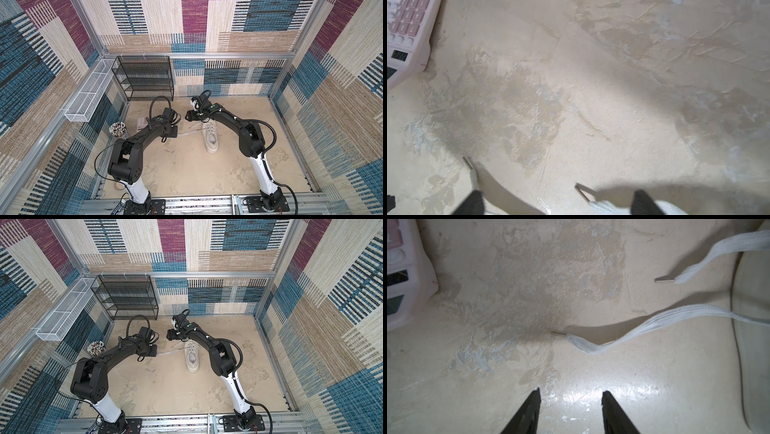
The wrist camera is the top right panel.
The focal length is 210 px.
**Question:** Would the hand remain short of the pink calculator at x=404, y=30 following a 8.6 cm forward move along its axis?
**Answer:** yes

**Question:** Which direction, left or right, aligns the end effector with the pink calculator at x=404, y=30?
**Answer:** left

